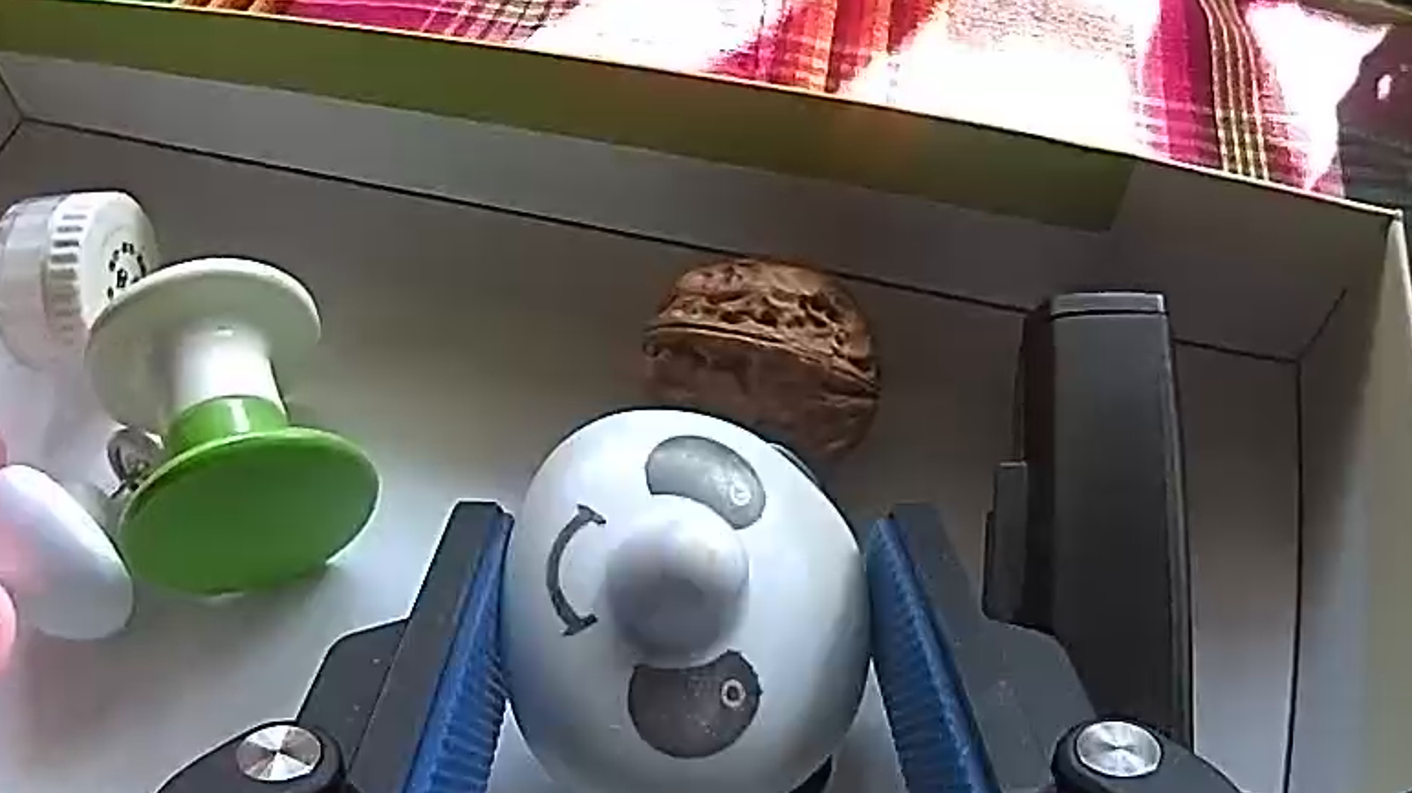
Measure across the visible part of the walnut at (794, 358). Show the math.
True size ~ 2.9 cm
Edges: (660, 305), (879, 392)
Size in pixels = sqrt((879 - 660)**2 + (392 - 305)**2) = 236 px
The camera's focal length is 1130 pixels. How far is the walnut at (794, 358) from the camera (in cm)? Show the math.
Depth = focal length * true size / size in pixels = 1130 * 2.9 / 236 = 13.9 cm
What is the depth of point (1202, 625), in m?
0.128
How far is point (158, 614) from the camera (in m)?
0.137
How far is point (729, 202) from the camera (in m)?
0.159
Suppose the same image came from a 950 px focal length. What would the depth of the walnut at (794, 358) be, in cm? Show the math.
Depth = focal length * true size / size in pixels = 950 * 2.9 / 236 = 11.7 cm
